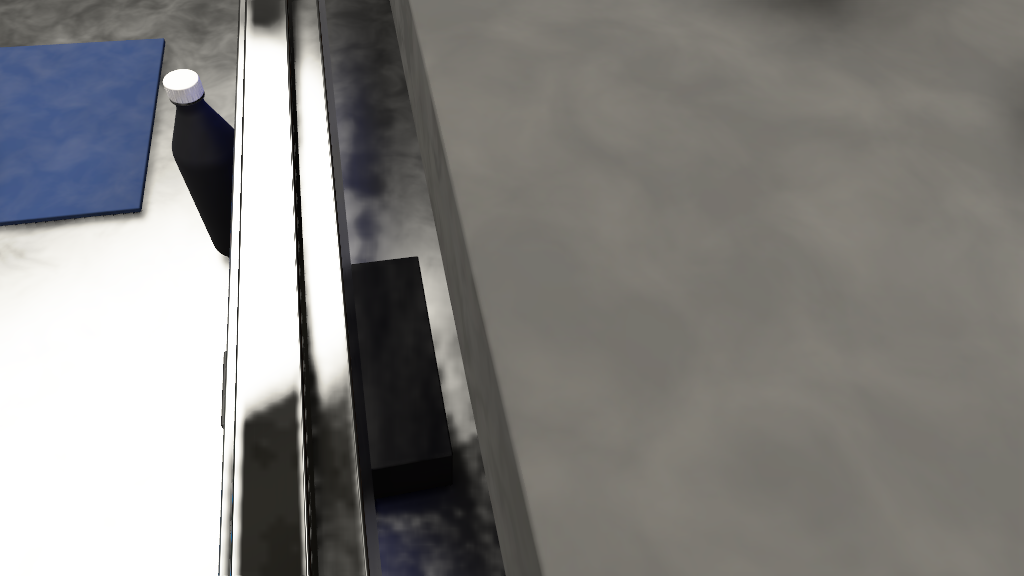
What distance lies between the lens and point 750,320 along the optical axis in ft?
0.688

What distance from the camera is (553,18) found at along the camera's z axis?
0.999 feet

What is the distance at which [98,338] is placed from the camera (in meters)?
0.701

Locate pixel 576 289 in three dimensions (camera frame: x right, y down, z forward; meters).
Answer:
(0.021, 0.000, 0.212)

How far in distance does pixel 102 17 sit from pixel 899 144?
1.178 metres

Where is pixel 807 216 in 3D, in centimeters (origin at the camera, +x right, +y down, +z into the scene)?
(10.9, -2.6, 24.0)

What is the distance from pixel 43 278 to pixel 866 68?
0.829 m

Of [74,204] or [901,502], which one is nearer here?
[901,502]

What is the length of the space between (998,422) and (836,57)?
18.3 centimetres

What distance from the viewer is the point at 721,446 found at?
7.21 inches

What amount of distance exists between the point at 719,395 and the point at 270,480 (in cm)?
18.3

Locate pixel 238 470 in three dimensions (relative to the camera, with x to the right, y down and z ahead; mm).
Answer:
(-113, 75, 269)

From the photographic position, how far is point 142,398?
66.5 centimetres

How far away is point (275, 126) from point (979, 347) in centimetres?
36.5

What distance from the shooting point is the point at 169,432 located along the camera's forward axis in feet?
2.119

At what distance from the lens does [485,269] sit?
0.214 metres

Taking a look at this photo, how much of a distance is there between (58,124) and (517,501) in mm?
964

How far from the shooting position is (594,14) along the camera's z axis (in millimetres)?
309

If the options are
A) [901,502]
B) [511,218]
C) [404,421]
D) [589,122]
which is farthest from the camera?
[404,421]

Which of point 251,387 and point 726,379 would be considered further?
point 251,387

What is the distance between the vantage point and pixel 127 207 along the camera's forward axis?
799 millimetres

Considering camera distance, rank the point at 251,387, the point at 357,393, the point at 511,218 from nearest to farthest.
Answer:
1. the point at 511,218
2. the point at 251,387
3. the point at 357,393

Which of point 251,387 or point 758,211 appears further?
point 251,387
